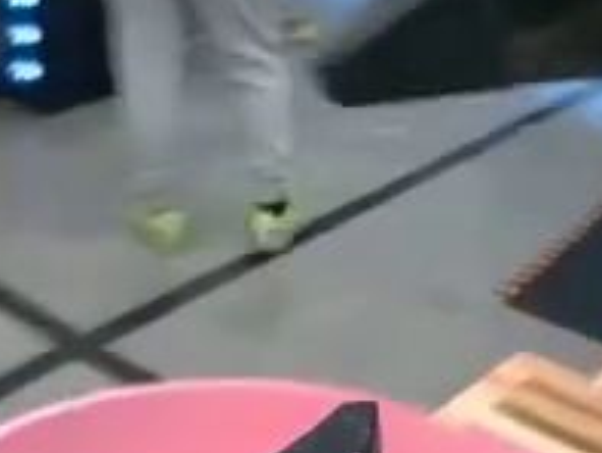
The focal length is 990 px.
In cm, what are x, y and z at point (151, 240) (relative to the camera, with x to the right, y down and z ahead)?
(-38.4, 4.0, 271.2)

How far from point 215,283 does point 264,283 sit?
12.1cm

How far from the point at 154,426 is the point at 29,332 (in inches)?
84.53

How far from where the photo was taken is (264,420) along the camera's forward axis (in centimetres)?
23.1

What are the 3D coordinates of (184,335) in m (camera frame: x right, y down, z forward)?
(-0.255, 0.250, 2.311)

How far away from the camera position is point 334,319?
2413mm

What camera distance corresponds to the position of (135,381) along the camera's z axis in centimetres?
214.1

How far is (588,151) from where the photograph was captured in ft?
11.551

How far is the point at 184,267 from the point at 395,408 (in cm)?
238.4

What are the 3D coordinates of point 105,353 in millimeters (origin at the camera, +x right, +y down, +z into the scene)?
(-416, 280, 2233)

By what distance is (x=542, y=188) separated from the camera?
318.9cm

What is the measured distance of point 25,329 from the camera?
230.2 centimetres

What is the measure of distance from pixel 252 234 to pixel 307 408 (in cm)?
251.9

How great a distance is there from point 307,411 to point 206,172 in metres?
2.929

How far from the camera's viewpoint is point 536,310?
8.173 ft

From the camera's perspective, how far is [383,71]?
0.202 metres

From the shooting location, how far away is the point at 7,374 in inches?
84.39
